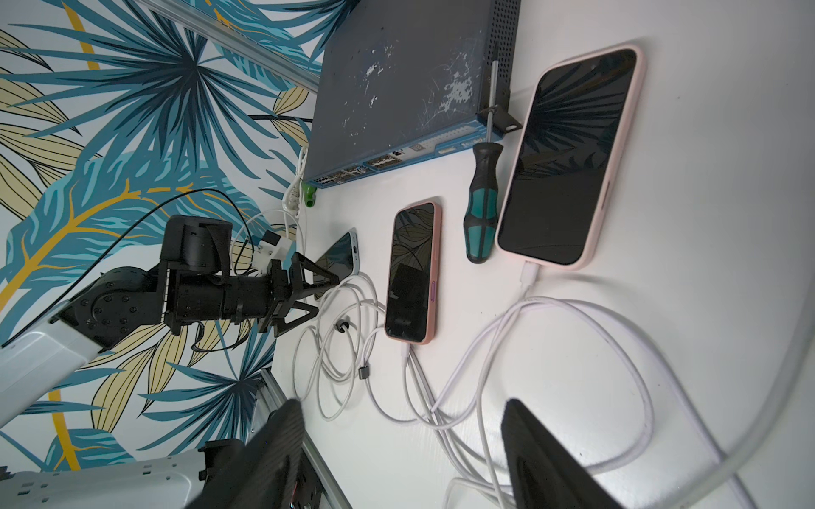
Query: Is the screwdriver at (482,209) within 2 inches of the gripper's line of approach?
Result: No
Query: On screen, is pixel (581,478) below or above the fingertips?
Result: Below
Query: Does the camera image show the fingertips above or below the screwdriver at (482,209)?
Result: Below
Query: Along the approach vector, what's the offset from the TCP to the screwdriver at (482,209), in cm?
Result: 18 centimeters
